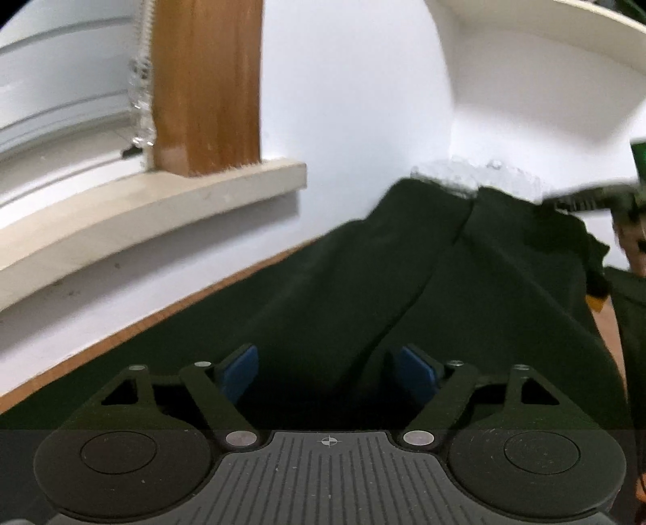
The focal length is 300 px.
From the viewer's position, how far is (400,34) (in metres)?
0.39

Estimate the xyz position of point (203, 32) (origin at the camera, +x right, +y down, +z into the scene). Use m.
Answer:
(-0.107, -0.207, 0.178)

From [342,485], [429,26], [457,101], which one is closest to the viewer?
[342,485]

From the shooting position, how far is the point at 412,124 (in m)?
0.50

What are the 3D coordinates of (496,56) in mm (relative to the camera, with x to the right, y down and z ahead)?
(394, -516, 486)

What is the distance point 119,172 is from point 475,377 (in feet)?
1.19

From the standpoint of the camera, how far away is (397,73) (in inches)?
16.55

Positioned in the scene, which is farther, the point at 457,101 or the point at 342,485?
the point at 457,101

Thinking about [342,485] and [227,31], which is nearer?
[342,485]

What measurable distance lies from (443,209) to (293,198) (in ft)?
0.67

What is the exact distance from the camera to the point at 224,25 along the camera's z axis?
0.18 meters

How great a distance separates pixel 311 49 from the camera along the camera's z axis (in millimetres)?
282

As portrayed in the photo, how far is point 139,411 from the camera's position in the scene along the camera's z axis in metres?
0.06

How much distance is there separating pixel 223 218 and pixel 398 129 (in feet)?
1.16

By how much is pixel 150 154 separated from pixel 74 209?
108mm

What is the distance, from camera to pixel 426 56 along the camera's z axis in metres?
0.46

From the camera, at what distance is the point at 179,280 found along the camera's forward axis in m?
0.28
